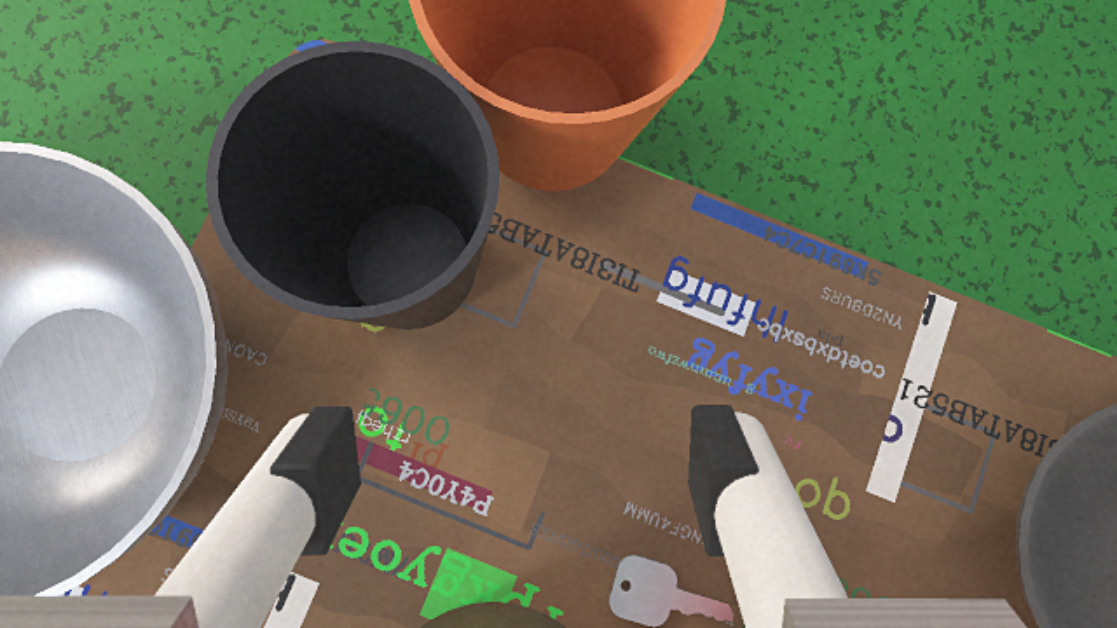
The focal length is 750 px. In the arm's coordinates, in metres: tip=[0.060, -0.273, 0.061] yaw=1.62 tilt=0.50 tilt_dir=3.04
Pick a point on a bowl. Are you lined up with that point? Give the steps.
Bowl: at (95, 368)
Spot straight below the gripper: (518, 438)
Gap right in the image ≈ -0.158 m
Gap up in the image ≈ 0.026 m
Image right, in the arm's axes = (cos(yaw), sin(yaw)) = (cos(1.62), sin(1.62)) = (-0.049, 0.999)
Image up, in the arm's axes = (-sin(yaw), cos(yaw)) = (-0.999, -0.049)
Move = gap right * image right + gap up * image up = -0.158 * (-0.049, 0.999) + 0.026 * (-0.999, -0.049) = (-0.018, -0.159) m
New position = tip + move = (0.060, -0.273) + (-0.018, -0.159) = (0.042, -0.432) m
Length of the move = sqrt((-0.018)^2 + (-0.159)^2) = 0.160 m
Lined up (within 0.02 m)? 0.160 >= 0.02, so no
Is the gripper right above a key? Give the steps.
Key: at (657, 593)
Spot straight below the gripper: (518, 438)
Gap right in the image ≈ 0.052 m
Gap up in the image ≈ -0.058 m
Image right, in the arm's axes = (cos(yaw), sin(yaw)) = (cos(1.62), sin(1.62)) = (-0.049, 0.999)
Image up, in the arm's axes = (-sin(yaw), cos(yaw)) = (-0.999, -0.049)
Move = gap right * image right + gap up * image up = 0.052 * (-0.049, 0.999) + (-0.058) * (-0.999, -0.049) = (0.055, 0.055) m
New position = tip + move = (0.060, -0.273) + (0.055, 0.055) = (0.115, -0.218) m
Length of the move = sqrt(0.055^2 + 0.055^2) = 0.078 m
Lined up (within 0.02 m)? 0.078 >= 0.02, so no
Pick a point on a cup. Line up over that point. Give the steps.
Cup: at (355, 185)
Spot straight below the gripper: (518, 438)
Gap right in the image ≈ -0.060 m
Gap up in the image ≈ 0.090 m
Image right, in the arm's axes = (cos(yaw), sin(yaw)) = (cos(1.62), sin(1.62)) = (-0.049, 0.999)
Image up, in the arm's axes = (-sin(yaw), cos(yaw)) = (-0.999, -0.049)
Move = gap right * image right + gap up * image up = -0.060 * (-0.049, 0.999) + 0.090 * (-0.999, -0.049) = (-0.087, -0.064) m
New position = tip + move = (0.060, -0.273) + (-0.087, -0.064) = (-0.027, -0.337) m
Length of the move = sqrt((-0.087)^2 + (-0.064)^2) = 0.108 m
Lined up already (within 0.02 m)? 0.108 >= 0.02, so no
